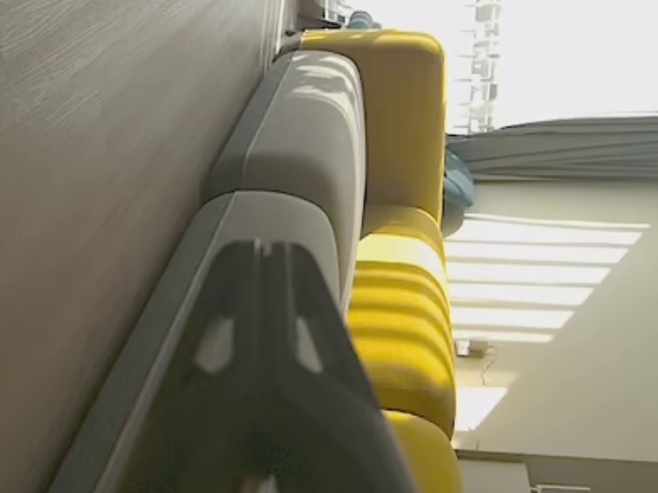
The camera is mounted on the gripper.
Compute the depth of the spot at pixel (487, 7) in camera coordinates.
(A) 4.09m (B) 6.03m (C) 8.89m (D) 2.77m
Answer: A
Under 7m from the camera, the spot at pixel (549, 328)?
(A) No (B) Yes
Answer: B
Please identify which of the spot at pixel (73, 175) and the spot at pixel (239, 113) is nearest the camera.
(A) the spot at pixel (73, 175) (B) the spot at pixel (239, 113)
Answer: A
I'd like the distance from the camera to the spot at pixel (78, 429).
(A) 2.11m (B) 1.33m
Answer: B
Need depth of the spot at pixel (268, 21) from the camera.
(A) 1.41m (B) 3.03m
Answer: B
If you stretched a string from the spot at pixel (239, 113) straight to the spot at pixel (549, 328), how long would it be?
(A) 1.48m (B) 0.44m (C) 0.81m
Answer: A
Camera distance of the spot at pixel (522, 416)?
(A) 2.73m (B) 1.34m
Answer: A
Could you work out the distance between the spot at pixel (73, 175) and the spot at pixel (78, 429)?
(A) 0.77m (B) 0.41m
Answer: B
